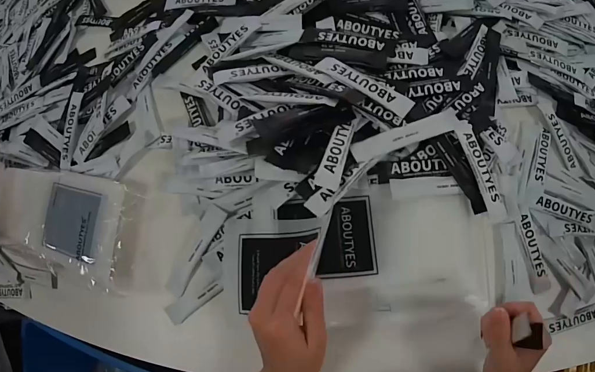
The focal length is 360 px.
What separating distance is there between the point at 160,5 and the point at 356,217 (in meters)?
0.473

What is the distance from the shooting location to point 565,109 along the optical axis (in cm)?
39.8

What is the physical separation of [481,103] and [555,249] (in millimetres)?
212

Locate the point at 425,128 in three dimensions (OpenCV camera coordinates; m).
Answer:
(0.137, -0.063, 0.364)

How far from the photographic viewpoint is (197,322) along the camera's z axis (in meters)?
0.384

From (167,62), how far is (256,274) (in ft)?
1.075

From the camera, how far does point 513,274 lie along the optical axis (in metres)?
0.355

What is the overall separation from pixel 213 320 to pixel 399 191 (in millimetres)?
257

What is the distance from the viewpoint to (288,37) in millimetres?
443

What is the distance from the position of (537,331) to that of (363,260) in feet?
0.615

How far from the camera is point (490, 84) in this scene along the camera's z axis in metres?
0.395

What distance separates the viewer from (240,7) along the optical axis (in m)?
0.492

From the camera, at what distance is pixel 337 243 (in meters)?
0.365

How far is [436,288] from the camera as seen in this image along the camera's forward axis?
0.352 m

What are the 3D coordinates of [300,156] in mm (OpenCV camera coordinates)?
(3, -31, 380)

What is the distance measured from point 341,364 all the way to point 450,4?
489 mm

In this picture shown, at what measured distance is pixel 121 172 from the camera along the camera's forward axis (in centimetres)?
44.0

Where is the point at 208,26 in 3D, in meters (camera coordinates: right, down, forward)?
(-0.143, -0.233, 0.484)
